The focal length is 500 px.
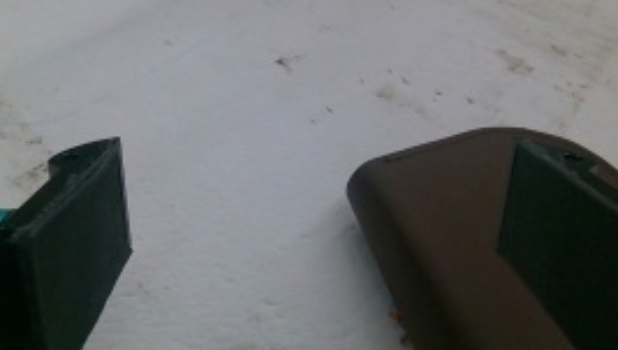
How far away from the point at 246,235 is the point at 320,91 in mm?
88

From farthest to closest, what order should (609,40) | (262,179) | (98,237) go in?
(609,40) > (262,179) > (98,237)

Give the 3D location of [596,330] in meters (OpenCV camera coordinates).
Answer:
(0.044, 0.024, 0.081)

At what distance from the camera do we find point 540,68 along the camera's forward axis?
0.849ft

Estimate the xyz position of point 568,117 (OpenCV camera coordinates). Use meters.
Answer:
(0.115, -0.026, 0.232)

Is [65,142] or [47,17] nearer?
[65,142]

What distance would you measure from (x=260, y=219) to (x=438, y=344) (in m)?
0.073

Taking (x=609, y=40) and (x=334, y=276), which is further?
(x=609, y=40)

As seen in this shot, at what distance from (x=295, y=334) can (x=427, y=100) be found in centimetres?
13.0

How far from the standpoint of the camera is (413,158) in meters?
0.166

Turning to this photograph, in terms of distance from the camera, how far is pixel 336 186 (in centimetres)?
19.0

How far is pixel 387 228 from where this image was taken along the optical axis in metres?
0.150

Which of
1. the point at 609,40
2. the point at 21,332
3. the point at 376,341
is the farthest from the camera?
the point at 609,40

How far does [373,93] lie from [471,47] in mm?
72

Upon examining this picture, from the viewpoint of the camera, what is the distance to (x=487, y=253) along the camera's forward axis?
142 mm

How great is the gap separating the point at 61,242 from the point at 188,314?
0.273 feet

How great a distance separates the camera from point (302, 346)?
0.146m

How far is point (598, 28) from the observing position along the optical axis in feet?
0.961

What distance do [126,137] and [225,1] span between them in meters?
0.121

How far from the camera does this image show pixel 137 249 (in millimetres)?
162

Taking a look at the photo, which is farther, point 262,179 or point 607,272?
point 262,179

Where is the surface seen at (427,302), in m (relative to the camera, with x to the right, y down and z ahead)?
(0.030, 0.033, 0.134)

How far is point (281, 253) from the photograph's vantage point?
0.548 ft
